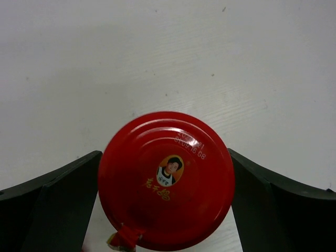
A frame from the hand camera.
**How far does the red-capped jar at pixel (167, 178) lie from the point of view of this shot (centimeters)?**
10 centimeters

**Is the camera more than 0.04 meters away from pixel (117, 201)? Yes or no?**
yes

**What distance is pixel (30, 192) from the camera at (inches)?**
3 inches

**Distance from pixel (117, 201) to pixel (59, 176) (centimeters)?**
3 centimeters

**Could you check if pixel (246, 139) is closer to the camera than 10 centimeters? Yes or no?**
no

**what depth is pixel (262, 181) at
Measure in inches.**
3 inches

